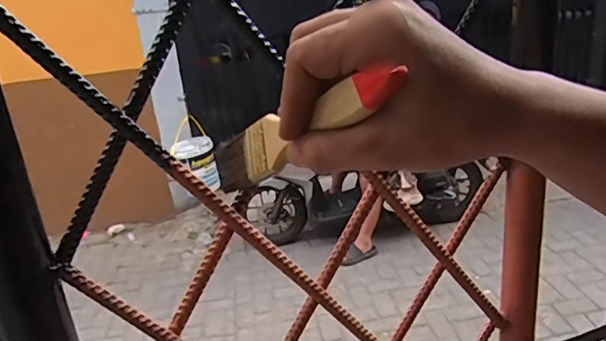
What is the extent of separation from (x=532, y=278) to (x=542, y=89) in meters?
0.283

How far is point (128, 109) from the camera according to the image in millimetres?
315

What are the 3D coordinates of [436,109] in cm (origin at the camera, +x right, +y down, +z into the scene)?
(5.8, -2.7, 21.4)

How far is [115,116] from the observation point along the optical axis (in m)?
0.307

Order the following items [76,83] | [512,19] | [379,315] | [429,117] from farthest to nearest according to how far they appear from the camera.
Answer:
[379,315]
[512,19]
[76,83]
[429,117]

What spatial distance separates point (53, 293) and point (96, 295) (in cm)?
2.7

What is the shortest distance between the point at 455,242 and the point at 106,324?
2.661 m

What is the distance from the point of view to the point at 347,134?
0.229m

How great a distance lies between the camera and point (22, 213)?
30.6 cm

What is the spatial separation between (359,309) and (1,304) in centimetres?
241.6

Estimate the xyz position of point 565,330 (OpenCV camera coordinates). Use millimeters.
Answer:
(1203, 733, 2269)

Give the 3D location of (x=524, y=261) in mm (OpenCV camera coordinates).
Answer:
(198, 81, 442)

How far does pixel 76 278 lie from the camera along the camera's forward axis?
0.326 m

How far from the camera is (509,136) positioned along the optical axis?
22.0 centimetres

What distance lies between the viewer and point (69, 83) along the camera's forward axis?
29.5 cm

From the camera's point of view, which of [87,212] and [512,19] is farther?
[512,19]

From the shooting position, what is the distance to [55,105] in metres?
1.257

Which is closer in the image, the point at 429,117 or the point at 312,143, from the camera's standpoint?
the point at 429,117

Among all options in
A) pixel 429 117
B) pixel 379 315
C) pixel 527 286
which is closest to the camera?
pixel 429 117

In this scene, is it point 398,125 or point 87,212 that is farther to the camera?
point 87,212

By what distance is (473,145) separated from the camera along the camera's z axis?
0.720 ft

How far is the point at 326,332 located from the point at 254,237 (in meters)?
2.149

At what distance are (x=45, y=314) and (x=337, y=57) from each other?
0.842 feet
